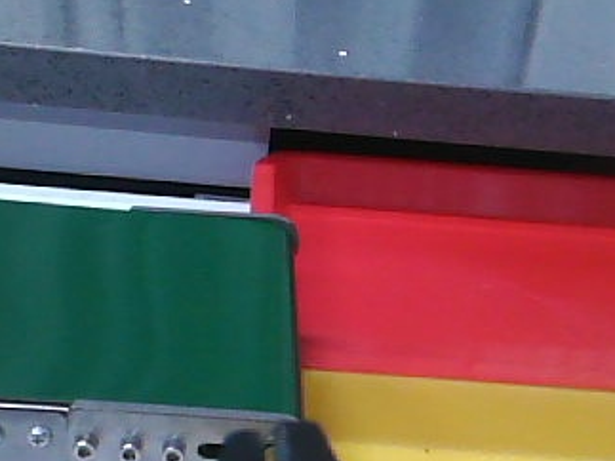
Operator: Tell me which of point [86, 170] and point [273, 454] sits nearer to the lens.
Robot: Point [273, 454].
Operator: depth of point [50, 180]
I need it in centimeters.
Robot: About 62.9 cm.
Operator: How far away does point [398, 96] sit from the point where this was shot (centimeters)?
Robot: About 58.6 cm.
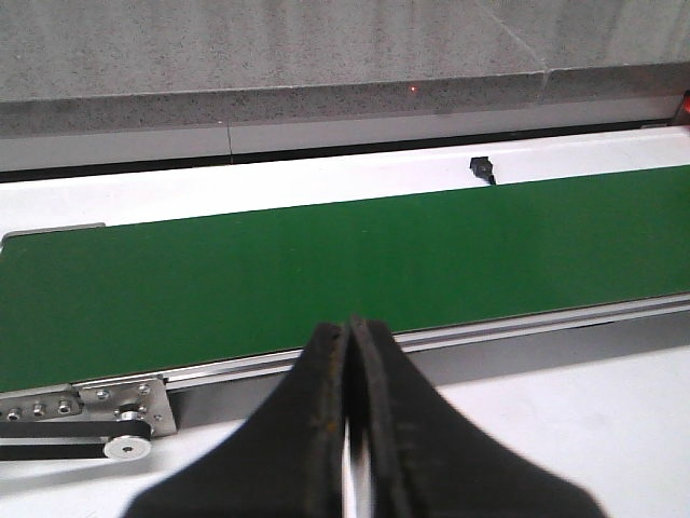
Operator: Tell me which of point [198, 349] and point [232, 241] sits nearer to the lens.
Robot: Point [198, 349].
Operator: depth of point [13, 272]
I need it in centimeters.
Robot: About 39.4 cm.
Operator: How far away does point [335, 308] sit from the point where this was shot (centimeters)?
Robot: About 37.6 cm.
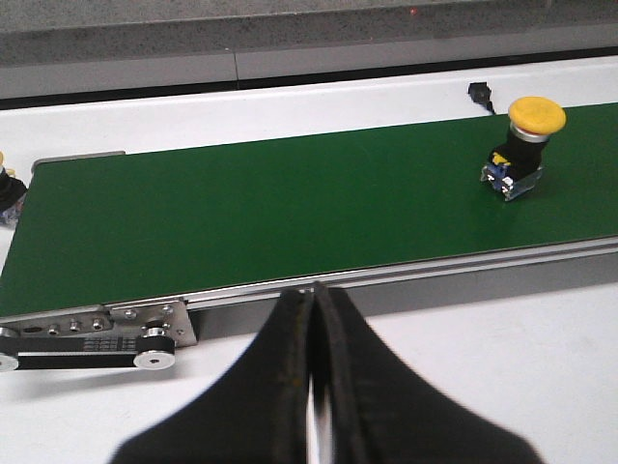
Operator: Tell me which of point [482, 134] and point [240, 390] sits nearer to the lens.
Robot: Point [240, 390].
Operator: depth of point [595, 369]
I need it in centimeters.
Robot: About 35.9 cm.
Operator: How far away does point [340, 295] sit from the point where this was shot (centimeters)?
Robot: About 11.0 cm.
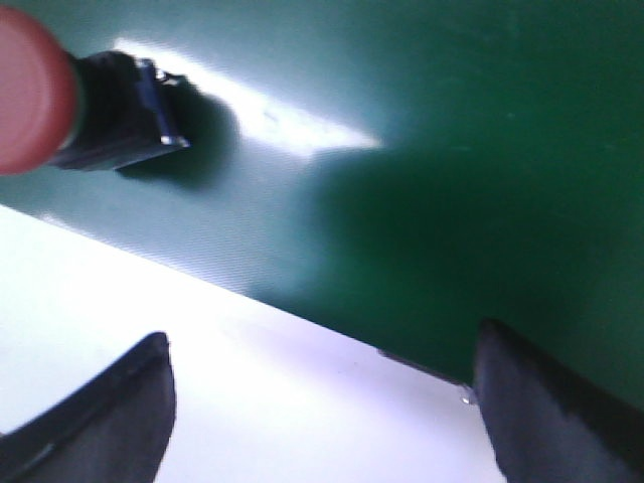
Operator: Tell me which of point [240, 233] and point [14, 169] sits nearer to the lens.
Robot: Point [14, 169].
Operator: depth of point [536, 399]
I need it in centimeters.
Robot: About 8.6 cm.
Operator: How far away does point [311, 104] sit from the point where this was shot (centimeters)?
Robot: About 17.8 cm.
